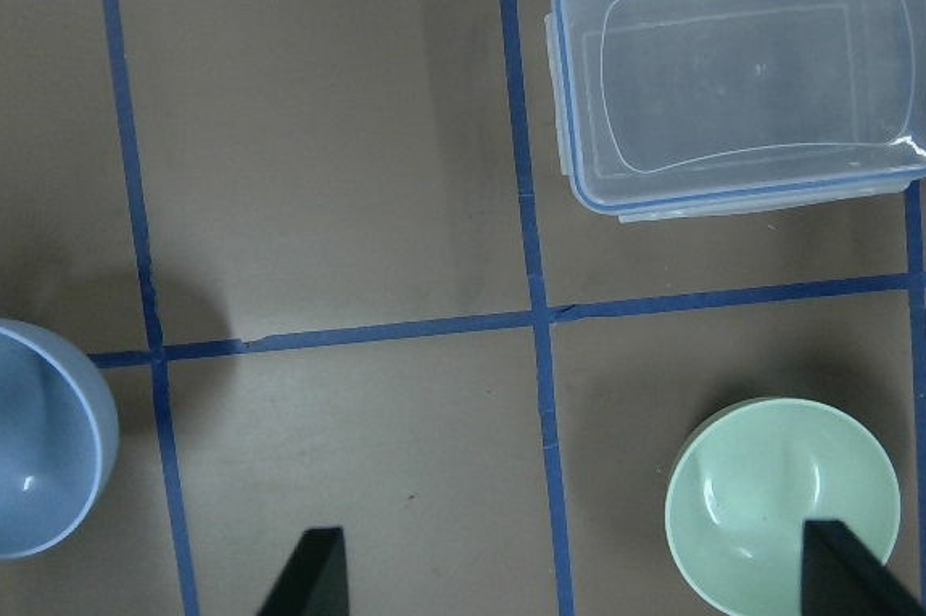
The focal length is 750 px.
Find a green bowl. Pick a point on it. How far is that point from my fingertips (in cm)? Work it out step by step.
Where the fingertips would meet: at (568, 539), depth ≈ 16.0 cm
Green bowl: at (770, 464), depth ≈ 47.6 cm
Ahead = object depth - fingertip depth = 47.6 - 16.0 = 31.6 cm
Right of the fingertips ≈ 15.1 cm
Down from the fingertips ≈ 6.6 cm
Straight-line distance = √(ahead² + right² + down²) = √(31.6² + 15.1² + 6.6²) = 35.6 cm
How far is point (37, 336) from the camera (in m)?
0.423
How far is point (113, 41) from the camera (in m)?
0.461
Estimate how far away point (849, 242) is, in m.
0.469
